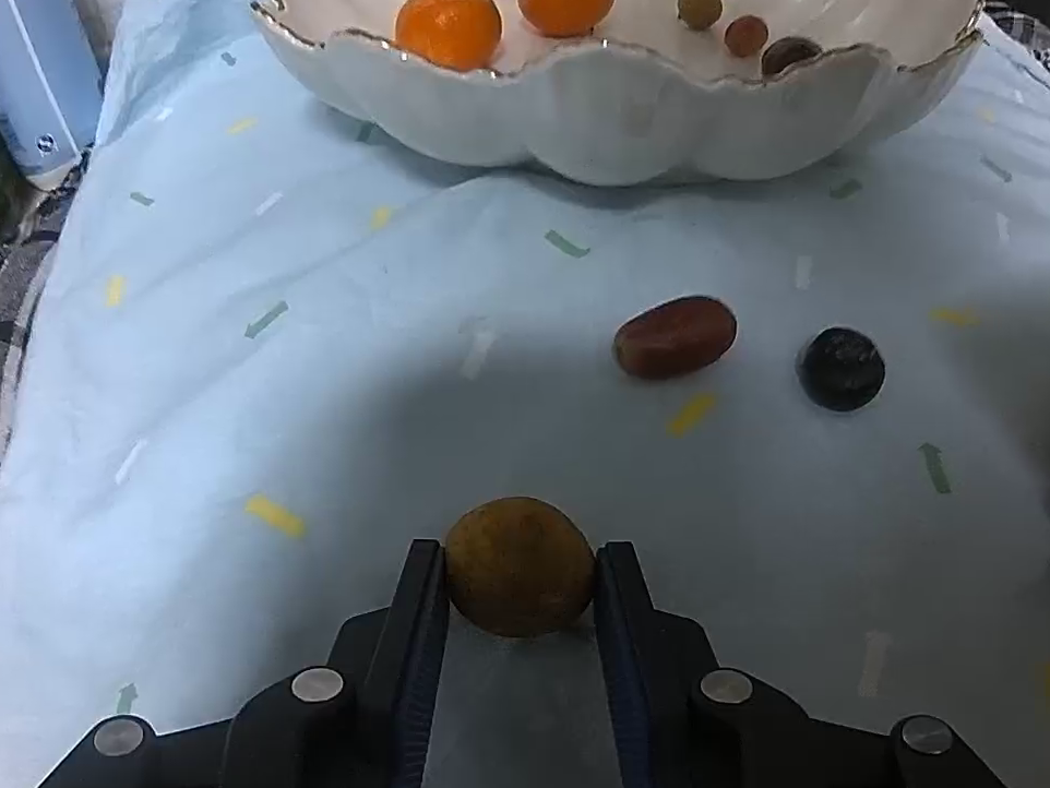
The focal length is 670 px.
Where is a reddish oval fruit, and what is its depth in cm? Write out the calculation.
Location: (675, 335)
Edge pixels: (660, 303), (690, 374)
Span in the image = sqrt((690 - 660)^2 + (374 - 303)^2) = 77 px
Physical span ≈ 1.9 cm
Distance from the camera = focal length * physical span / span in the image = 670 * 1.9 / 77 = 16.5 cm
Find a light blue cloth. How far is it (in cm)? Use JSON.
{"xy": [310, 413], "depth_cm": 16.0}
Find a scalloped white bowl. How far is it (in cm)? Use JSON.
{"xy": [639, 129], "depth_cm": 15.6}
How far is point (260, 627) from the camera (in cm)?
12.6
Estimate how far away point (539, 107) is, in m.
0.152
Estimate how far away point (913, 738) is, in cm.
6.1
